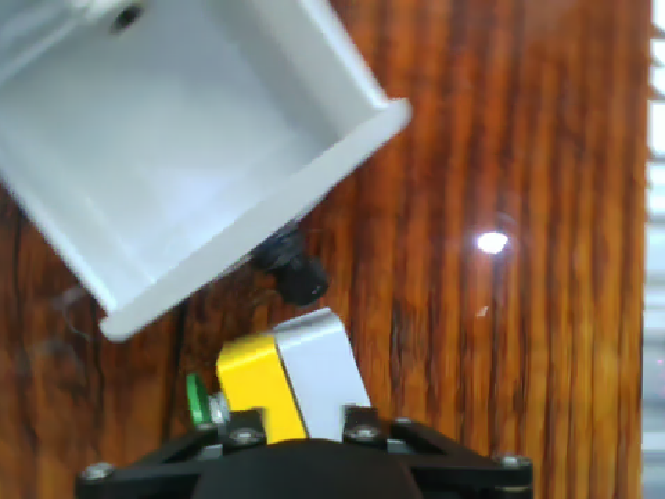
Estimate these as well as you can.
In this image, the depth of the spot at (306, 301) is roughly 0.297 m.
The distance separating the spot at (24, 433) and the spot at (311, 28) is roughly 0.275 m.
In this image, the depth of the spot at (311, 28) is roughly 0.290 m.
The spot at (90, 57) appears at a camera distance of 0.352 m.
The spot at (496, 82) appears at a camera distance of 0.381 m.
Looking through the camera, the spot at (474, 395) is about 0.385 m away.
